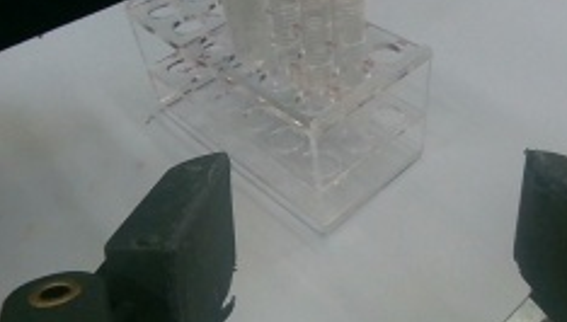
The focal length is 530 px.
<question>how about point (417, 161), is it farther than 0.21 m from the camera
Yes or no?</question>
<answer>Yes</answer>
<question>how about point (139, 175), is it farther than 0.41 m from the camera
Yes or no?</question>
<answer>No</answer>
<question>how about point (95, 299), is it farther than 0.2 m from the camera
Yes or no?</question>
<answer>No</answer>
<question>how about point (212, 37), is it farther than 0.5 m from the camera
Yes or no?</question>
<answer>No</answer>
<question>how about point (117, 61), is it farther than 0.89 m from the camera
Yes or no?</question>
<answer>No</answer>
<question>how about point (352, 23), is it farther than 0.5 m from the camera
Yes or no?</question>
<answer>No</answer>
